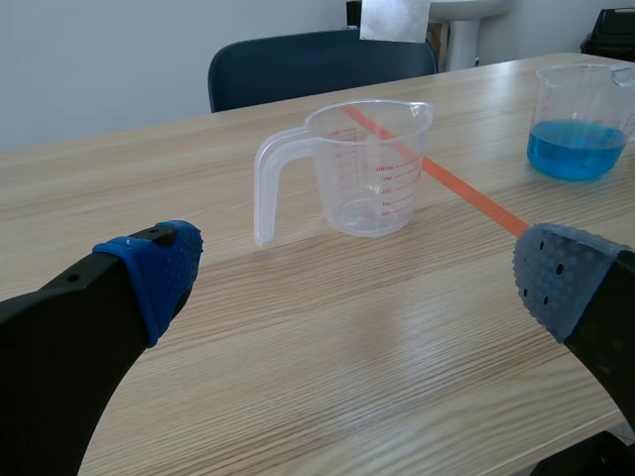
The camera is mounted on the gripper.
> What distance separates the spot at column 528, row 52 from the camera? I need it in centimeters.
186.5
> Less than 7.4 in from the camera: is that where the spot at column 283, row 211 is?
no
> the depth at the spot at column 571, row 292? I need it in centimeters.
8.8
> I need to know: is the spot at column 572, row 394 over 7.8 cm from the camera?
yes
